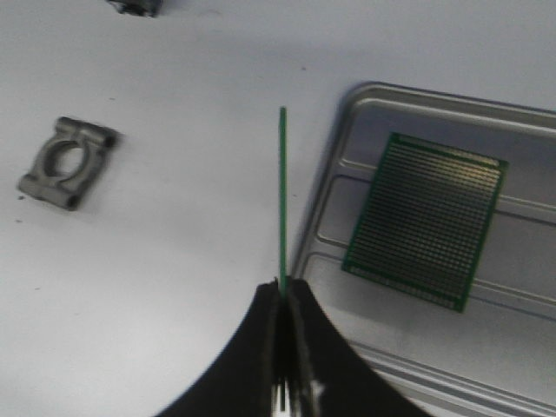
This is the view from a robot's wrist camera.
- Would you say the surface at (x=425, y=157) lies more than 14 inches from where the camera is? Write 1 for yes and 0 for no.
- 0
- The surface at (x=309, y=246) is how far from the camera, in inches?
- 8.9 inches.
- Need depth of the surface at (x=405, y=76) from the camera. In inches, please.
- 9.8 inches.
